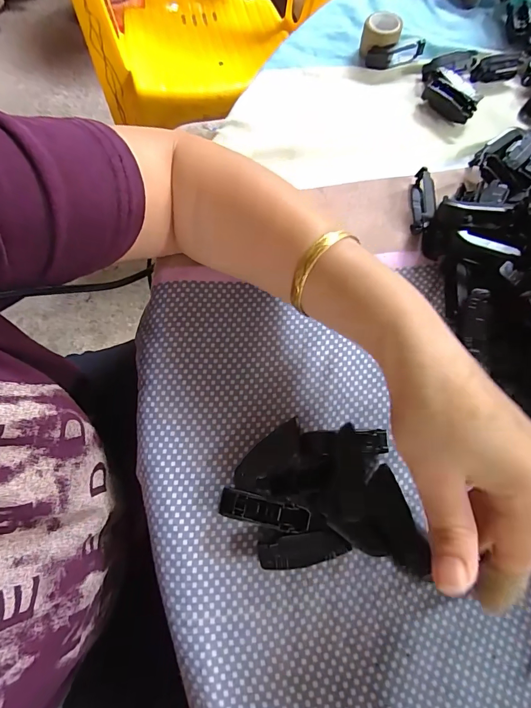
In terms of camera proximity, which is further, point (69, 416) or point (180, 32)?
point (180, 32)

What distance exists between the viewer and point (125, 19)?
1067mm

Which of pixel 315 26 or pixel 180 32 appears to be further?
pixel 180 32

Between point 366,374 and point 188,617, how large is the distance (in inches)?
7.51

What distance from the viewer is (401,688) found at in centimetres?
21.9

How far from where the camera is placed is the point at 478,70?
361 millimetres

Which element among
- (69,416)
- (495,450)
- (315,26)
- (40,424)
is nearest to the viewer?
(495,450)

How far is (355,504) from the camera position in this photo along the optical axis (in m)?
0.232

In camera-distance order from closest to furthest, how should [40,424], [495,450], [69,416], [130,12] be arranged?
[495,450] < [40,424] < [69,416] < [130,12]

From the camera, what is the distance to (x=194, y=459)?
9.92 inches

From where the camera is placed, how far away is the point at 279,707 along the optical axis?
0.215 m

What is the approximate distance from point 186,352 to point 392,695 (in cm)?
24.1

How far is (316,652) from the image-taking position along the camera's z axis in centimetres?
22.4

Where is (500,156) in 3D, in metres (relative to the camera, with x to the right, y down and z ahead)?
(0.199, -0.167, 0.321)

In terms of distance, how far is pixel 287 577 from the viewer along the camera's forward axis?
23.6 centimetres

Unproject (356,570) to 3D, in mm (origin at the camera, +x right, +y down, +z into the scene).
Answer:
(57, 136, 238)

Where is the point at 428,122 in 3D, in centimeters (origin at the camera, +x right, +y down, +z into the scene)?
(15.1, -21.5, 35.4)

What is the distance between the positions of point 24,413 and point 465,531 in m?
0.227

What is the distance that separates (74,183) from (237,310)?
0.129 meters

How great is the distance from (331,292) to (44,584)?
9.20 inches

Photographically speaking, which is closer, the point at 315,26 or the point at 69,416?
the point at 69,416

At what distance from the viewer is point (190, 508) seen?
0.243m

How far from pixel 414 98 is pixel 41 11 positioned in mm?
2082
